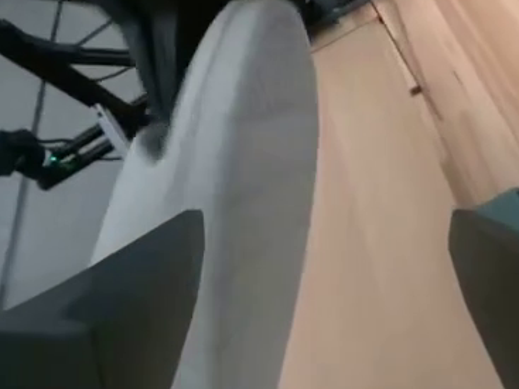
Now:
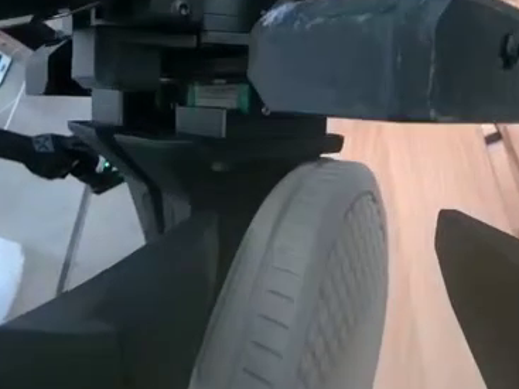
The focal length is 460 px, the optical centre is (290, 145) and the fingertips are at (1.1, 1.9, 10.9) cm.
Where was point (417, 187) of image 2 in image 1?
[355, 129]
